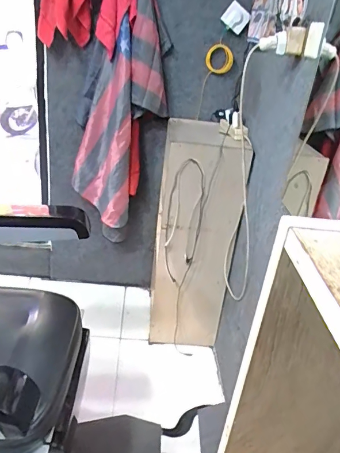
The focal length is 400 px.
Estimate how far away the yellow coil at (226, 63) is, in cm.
167.6
